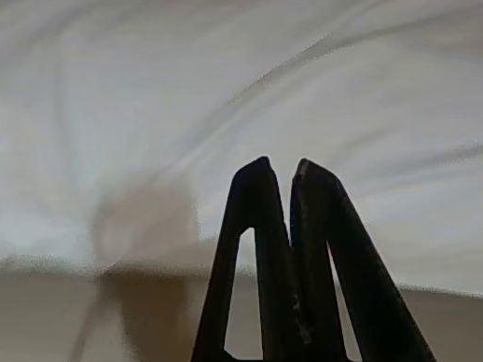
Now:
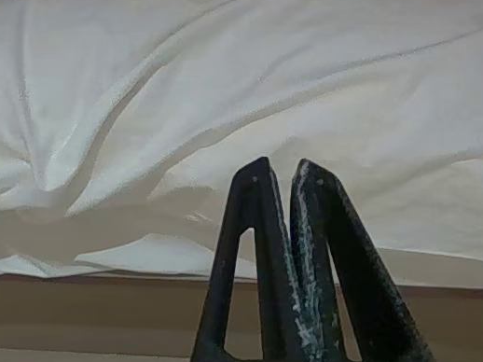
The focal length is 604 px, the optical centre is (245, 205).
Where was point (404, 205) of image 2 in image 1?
[456, 270]
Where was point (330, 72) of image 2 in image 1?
[408, 162]
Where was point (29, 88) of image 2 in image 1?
[79, 161]
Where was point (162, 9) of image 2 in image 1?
[225, 67]
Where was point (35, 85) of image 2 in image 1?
[86, 157]
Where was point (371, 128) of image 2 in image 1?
[442, 219]
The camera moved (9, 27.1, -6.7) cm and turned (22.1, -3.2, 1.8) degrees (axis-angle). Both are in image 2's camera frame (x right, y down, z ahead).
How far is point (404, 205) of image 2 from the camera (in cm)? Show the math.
Same point in image 1: (456, 270)
Lens distortion: small
Corrected for the turn = (456, 270) rotated by (-22.1, 3.2, -1.8) degrees = (531, 526)
Disparity in y = 526 - 205 = 321 px
Pixels from centre = 526 - 205 = 321 px
Depth = (focal length * move down - pixels from centre * move ahead) / disparity = (604 * 27.1 - 321 * (-6.7)) / 321 = (16368.4 - (-2150.7)) / 321 = 18519.1 / 321 = 57.7 cm
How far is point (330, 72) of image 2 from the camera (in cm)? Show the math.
Same point in image 1: (408, 162)
Lens distortion: small
Corrected for the turn = (408, 162) rotated by (-22.1, 3.2, -1.8) degrees = (456, 397)
Disparity in y = 397 - 72 = 325 px
Pixels from centre = 397 - 205 = 192 px
Depth = (focal length * move down - pixels from centre * move ahead) / disparity = (604 * 27.1 - 192 * (-6.7)) / 325 = (16368.4 - (-1286.4)) / 325 = 17654.8 / 325 = 54.3 cm
